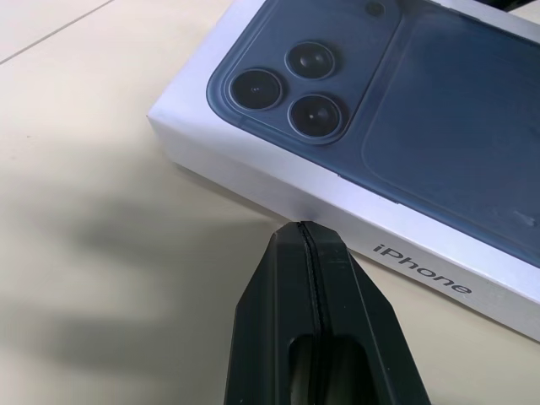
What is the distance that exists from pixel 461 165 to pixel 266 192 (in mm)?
56

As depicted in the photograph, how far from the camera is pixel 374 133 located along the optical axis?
9.6 cm

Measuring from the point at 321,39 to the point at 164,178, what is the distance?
7.0 cm

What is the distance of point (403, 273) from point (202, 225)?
66mm

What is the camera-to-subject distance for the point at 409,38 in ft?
0.362

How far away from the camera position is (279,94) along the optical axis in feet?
0.322

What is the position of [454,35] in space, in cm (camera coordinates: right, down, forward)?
(6.4, -5.9, 11.4)

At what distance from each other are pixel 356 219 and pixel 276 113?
0.038 m

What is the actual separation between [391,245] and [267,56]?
6.8 centimetres

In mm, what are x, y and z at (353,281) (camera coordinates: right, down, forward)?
(17, 16, 67)

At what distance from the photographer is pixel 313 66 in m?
0.102

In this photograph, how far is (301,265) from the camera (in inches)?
2.74

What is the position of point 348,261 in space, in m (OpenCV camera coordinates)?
(0.017, 0.012, 0.071)

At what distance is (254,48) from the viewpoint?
0.340 feet

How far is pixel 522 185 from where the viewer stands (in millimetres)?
90

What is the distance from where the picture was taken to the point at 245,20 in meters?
0.107

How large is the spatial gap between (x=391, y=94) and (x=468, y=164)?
1.20 inches

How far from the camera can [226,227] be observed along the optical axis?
0.367 ft
